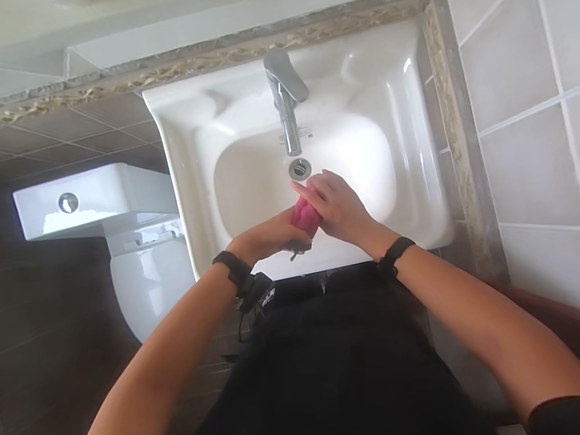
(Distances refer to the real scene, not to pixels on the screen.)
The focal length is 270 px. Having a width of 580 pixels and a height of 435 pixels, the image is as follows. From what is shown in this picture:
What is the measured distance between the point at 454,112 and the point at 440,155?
0.104m

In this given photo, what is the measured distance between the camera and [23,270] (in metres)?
1.125

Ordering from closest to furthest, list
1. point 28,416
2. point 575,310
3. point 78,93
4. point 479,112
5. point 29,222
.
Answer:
point 575,310, point 479,112, point 78,93, point 29,222, point 28,416

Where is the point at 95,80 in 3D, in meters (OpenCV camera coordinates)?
(-0.372, -0.263, 0.513)

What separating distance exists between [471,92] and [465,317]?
13.89 inches

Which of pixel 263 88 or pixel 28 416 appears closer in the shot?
pixel 263 88

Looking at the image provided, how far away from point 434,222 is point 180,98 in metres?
0.635

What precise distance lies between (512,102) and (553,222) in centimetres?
16.9

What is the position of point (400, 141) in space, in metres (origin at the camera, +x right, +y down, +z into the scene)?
(0.257, -0.176, 0.624)

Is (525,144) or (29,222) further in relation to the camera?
(29,222)

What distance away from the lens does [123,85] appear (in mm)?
551

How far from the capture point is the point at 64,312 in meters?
1.238

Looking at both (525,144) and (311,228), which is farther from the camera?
(311,228)

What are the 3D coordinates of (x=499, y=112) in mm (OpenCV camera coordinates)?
(306, -154, 393)

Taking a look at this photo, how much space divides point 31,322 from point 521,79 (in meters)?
1.686

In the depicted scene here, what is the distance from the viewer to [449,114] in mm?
510

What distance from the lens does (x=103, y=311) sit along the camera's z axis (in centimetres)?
139.3

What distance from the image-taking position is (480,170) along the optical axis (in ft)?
1.508

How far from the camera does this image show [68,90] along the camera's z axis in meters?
0.529

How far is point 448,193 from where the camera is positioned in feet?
1.905

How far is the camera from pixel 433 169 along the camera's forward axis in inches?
23.25

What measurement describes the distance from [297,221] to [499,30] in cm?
40.1

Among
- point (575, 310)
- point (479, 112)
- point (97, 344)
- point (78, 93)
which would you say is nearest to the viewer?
point (575, 310)
